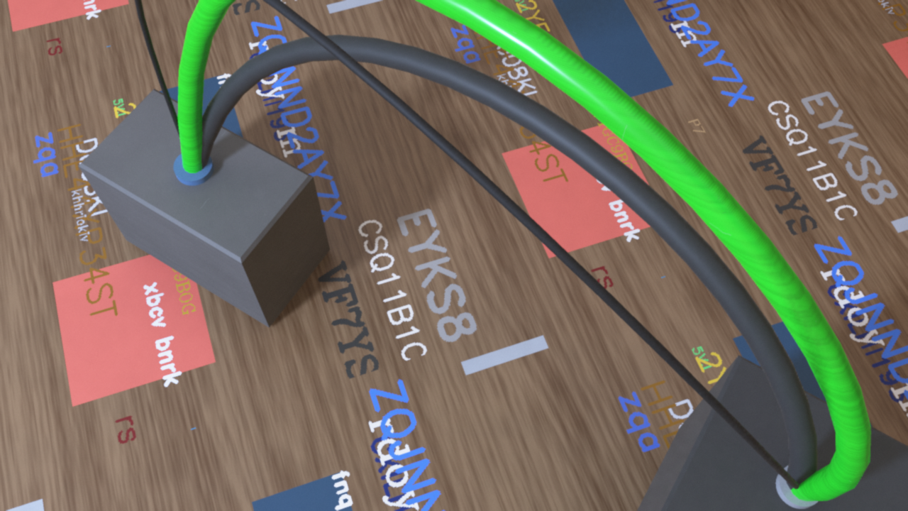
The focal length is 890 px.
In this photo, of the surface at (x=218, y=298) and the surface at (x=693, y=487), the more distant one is the surface at (x=218, y=298).
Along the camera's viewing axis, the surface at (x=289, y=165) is 546 mm out.
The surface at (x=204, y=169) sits 538 mm from the camera.
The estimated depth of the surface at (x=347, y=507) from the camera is 548 mm.
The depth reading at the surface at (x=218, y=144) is 552 mm.
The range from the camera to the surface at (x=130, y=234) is 611 mm.
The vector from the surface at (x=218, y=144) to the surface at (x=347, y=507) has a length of 238 mm.
